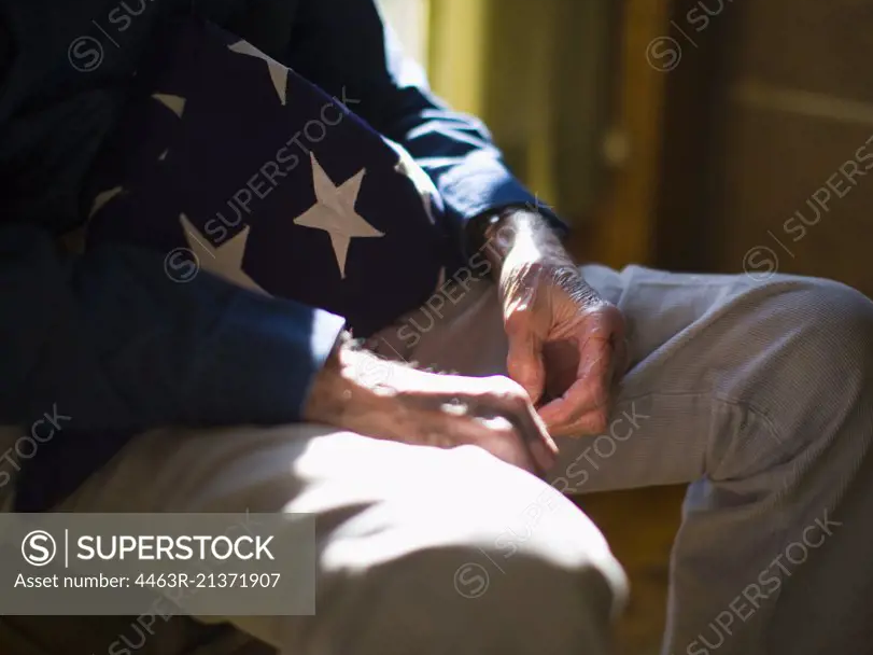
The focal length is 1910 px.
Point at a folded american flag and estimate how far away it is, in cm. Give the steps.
Location: (268, 184)
Edges: (126, 112), (444, 274)
Apparent span = sqrt((444 - 126)^2 + (274 - 112)^2) = 357 px
True span: about 25.0 cm
Distance = focal length * true span / apparent span = 1910 * 25.0 / 357 = 133.8 cm
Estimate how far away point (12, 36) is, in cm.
127.0
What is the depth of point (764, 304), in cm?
137.4
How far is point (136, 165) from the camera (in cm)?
131.2
